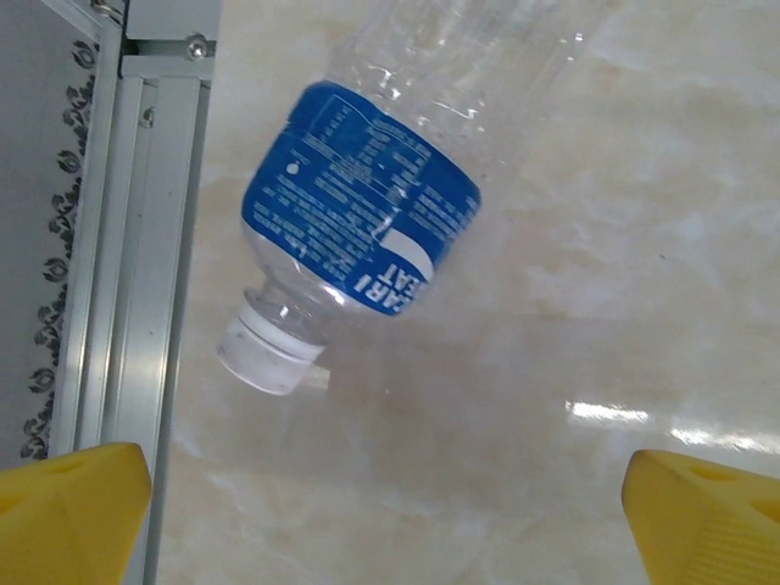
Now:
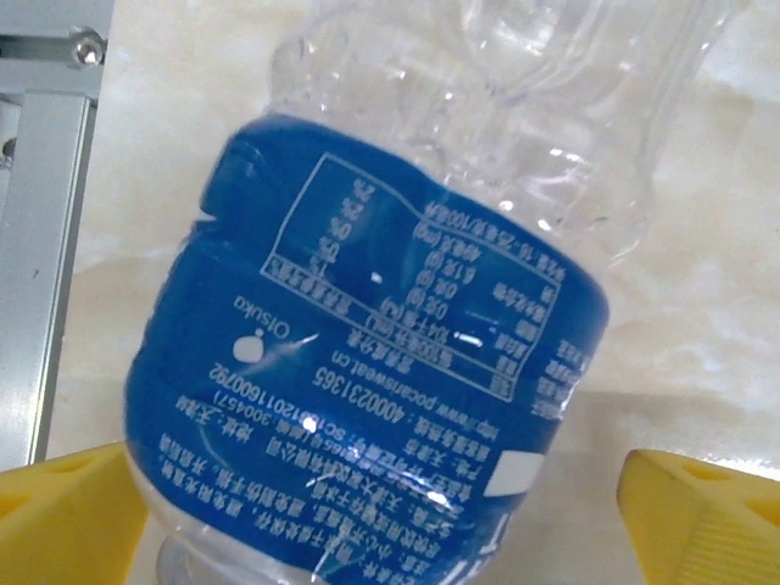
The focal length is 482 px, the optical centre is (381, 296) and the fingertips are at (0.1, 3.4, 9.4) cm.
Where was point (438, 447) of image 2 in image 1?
[360, 217]
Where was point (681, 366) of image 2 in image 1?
[567, 236]
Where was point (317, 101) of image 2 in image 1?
[341, 71]
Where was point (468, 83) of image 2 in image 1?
[400, 70]
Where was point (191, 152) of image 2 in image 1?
[269, 112]
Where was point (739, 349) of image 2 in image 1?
[602, 225]
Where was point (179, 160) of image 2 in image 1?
[261, 116]
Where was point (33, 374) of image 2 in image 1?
[169, 253]
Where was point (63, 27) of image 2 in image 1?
[181, 33]
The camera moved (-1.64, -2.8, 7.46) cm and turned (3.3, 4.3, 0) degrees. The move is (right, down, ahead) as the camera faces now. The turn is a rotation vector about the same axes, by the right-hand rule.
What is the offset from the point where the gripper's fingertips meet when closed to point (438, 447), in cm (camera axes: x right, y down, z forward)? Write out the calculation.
Match in image 1: (360, 217)
Lens distortion: small
Corrected for the turn = (360, 217) rotated by (-3.3, -4.3, 0) degrees = (324, 245)
Disparity in y = 245 - 447 = -202 px
Pixels from centre = 245 - 296 = -51 px
Depth = (focal length * move down - pixels from centre * move ahead) / disparity = (482 * (-2.8) - (-51) * 7.46) / (-202) = (-1349.6 - (-380.46)) / (-202) = -969.14 / (-202) = 4.8 cm
Right of the camera = (x - centre x) * depth / focal length = (438 - 381) * 4.8 / 482 = 0.6 cm
Down from the camera = (y - centre y) * depth / focal length = (447 - 296) * 4.8 / 482 = 1.5 cm
Offset = (right, down, depth) - fingertips = (0.6, 1.5, 4.8) - (0.1, 3.4, 9.4) = (0.5, -1.9, -4.6) cm
Between the fingers? no
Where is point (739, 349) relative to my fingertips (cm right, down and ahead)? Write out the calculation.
Match in image 1: (602, 225)
Lens distortion: small
Corrected for the turn = (602, 225) rotated by (-3.3, -4.3, 0) degrees = (558, 255)
Disparity in x = 558 - 739 = -181 px
Pixels from centre = 558 - 381 = 177 px
Depth = (focal length * move right - pixels from centre * move ahead) / disparity = (482 * (-1.64) - 177 * 7.46) / (-181) = (-790.48 - 1320.42) / (-181) = -2110.9 / (-181) = 11.7 cm
Right of the camera = (x - centre x) * depth / focal length = (739 - 381) * 11.7 / 482 = 8.7 cm
Down from the camera = (y - centre y) * depth / focal length = (349 - 296) * 11.7 / 482 = 1.3 cm
Offset = (right, down, depth) - fingertips = (8.7, 1.3, 11.7) - (0.1, 3.4, 9.4) = (8.6, -2.1, 2.3) cm
Between the fingers? no
